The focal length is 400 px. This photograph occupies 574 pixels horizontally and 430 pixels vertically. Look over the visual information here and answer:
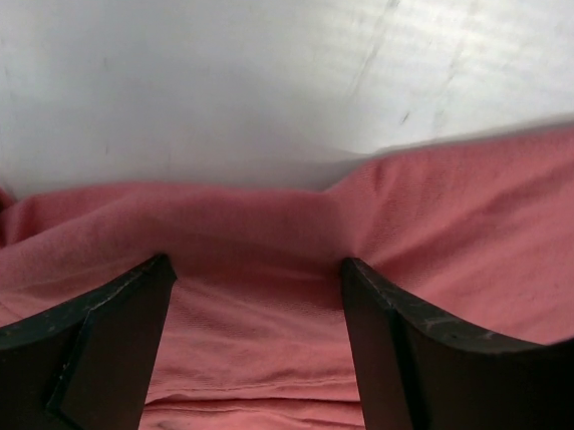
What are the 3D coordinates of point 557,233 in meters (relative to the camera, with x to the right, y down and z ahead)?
(0.098, 0.007, 0.146)

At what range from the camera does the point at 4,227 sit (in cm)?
13.3

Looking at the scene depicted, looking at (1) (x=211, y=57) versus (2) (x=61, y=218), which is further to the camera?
(2) (x=61, y=218)

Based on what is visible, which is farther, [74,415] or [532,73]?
[532,73]

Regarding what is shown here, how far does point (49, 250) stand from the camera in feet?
0.43

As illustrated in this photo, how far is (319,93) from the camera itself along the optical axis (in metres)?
0.12

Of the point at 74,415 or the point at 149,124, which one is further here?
the point at 149,124

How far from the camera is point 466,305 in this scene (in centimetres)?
15.9

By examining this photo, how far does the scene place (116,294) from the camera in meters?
0.10

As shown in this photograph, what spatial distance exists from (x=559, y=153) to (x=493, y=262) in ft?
0.14

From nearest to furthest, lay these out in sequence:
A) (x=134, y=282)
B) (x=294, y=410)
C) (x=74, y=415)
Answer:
(x=74, y=415)
(x=134, y=282)
(x=294, y=410)

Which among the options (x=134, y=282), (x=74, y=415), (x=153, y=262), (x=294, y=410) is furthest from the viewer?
(x=294, y=410)

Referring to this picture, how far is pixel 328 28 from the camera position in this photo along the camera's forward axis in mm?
113

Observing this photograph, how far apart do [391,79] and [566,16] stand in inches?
1.96

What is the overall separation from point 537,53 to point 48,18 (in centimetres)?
14.1

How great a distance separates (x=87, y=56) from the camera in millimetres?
112

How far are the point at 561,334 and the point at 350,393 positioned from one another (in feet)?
0.31

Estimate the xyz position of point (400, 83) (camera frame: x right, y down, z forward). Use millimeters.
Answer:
(34, -40, 121)

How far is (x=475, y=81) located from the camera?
0.400 feet

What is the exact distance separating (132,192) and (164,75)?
0.04 metres

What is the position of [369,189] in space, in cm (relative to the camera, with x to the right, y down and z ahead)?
(2.8, -0.8, 13.4)

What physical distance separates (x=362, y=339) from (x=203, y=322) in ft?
0.22

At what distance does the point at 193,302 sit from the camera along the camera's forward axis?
0.15 m
